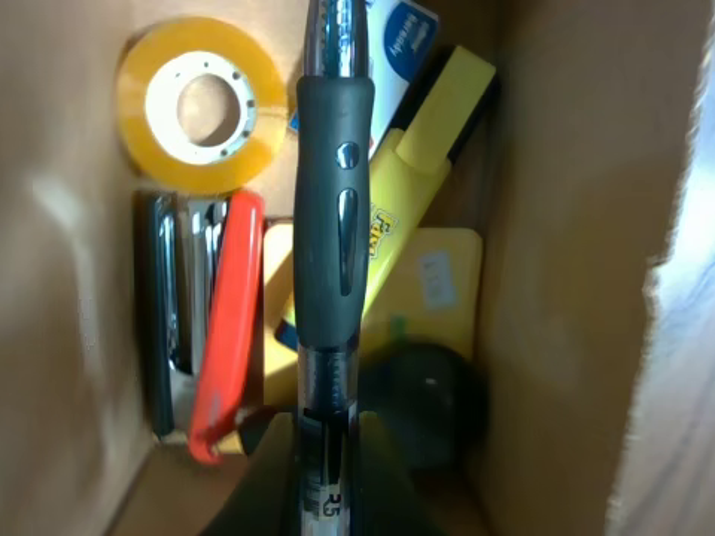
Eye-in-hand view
Input: Which is nearer to the camera, would you say: the surface at x=557, y=362 or the surface at x=446, y=515?
Output: the surface at x=557, y=362
Input: How far does the camera sit from the surface at x=577, y=109, in millimeters?
Output: ~124 millimetres
Input: What is the distance between the camera and the surface at x=128, y=54, in millimeters?
Output: ~151 millimetres
Input: Estimate the distance that separates the surface at x=446, y=515 and the surface at x=396, y=143. Report lengths in millimeters.
Output: ~126 millimetres
Input: Range to the surface at x=411, y=29, in millimeters?
Output: ~159 millimetres
